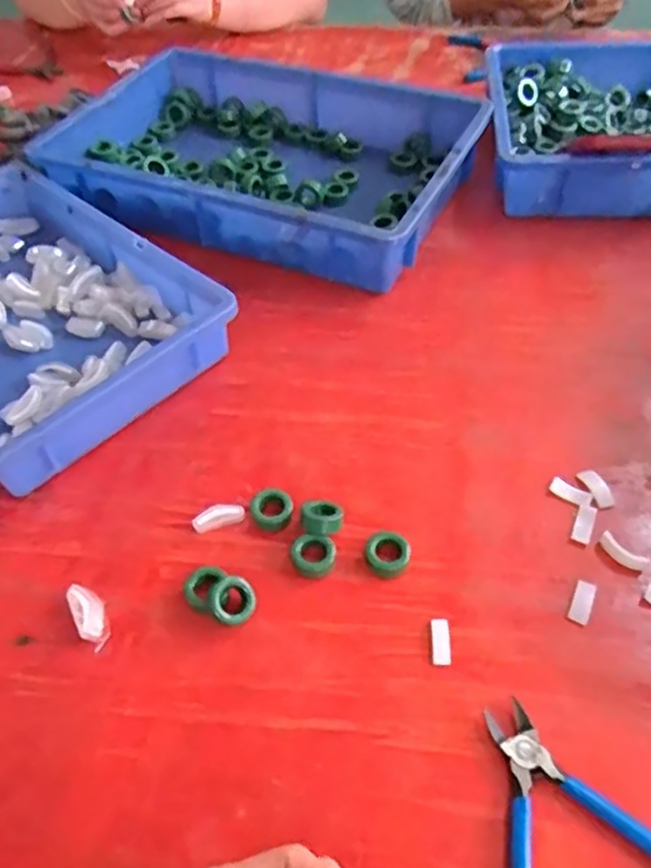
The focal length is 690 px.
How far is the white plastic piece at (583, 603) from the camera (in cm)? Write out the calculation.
Edges: (588, 582), (575, 623)
Physical size ~ 2.9 cm
Size in the image = sqrt((588 - 575)**2 + (623 - 582)**2) = 43 px
Depth = focal length * physical size / size in the image = 690 * 2.9 / 43 = 46.5 cm
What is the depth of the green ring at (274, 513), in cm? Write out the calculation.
Edges: (249, 510), (293, 510)
Physical size ~ 3.2 cm
Size in the image = 293 - 249 = 44 px
Depth = focal length * physical size / size in the image = 690 * 3.2 / 44 = 50.2 cm
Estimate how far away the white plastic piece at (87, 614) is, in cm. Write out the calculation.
Edges: (74, 583), (98, 652)
Physical size ~ 4.9 cm
Size in the image = sqrt((98 - 74)**2 + (652 - 583)**2) = 73 px
Depth = focal length * physical size / size in the image = 690 * 4.9 / 73 = 46.3 cm
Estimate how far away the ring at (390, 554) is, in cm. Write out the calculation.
Edges: (387, 531), (387, 578)
Physical size ~ 3.3 cm
Size in the image = 578 - 531 = 47 px
Depth = focal length * physical size / size in the image = 690 * 3.3 / 47 = 48.4 cm
